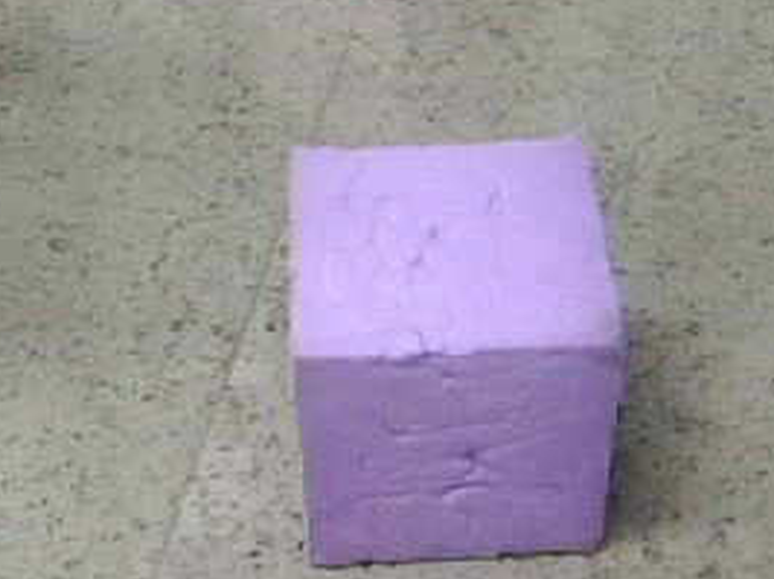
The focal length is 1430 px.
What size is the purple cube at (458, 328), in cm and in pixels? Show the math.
Real size ≈ 8.1 cm
Edges: (450, 146), (468, 555)
Size in pixels = √((468 − 450)² + (555 − 146)²) = 409 px
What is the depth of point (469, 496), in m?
0.27
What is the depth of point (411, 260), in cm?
26.2
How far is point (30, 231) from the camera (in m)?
0.37
